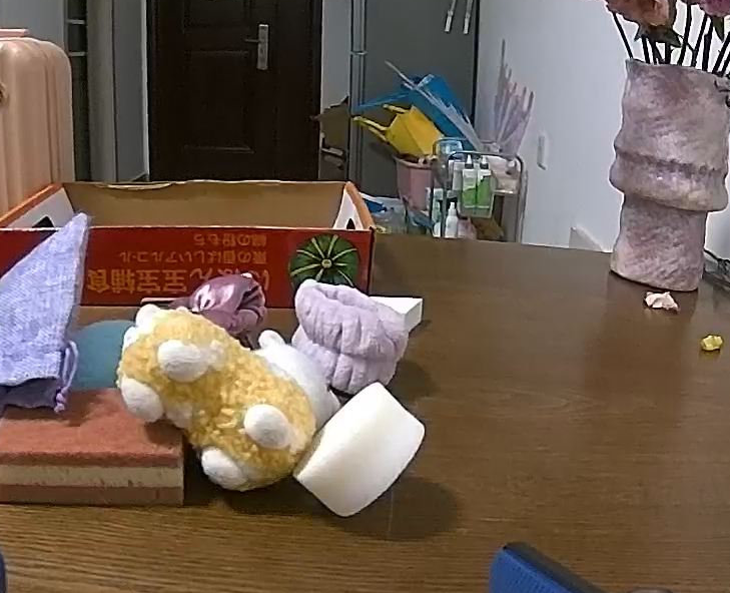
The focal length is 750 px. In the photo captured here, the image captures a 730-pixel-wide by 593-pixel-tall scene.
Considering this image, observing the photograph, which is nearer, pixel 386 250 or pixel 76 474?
pixel 76 474

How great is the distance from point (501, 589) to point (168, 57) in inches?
198.83

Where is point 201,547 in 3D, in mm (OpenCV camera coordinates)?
(-71, 112, 314)

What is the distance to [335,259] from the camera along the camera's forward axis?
60.4 centimetres

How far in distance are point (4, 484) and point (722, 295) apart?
2.387 ft

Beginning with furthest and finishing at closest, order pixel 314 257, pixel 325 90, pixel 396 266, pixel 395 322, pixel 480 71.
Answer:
pixel 325 90
pixel 480 71
pixel 396 266
pixel 314 257
pixel 395 322

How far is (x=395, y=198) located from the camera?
10.496 ft

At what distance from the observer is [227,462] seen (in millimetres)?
333

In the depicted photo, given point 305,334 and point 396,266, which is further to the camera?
point 396,266

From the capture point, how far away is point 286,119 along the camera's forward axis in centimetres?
490.5

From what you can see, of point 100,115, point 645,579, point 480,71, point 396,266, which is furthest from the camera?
point 100,115

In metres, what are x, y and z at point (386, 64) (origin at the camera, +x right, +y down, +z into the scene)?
(0.111, -1.005, 3.136)

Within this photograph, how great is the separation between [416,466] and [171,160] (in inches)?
191.00

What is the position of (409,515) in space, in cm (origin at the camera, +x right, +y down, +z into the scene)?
(2.3, 10.5, 35.0)

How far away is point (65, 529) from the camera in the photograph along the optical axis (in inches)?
12.28

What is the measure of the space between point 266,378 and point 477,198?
193.2cm

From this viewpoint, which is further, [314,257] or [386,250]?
[386,250]

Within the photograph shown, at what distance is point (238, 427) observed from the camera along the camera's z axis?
1.086ft

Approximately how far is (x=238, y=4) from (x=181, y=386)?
4.788 m

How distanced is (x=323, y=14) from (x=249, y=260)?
14.672 feet

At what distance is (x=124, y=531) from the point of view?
31.6 cm

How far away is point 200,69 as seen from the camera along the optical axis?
4.755m

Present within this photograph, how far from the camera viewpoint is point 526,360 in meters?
0.549
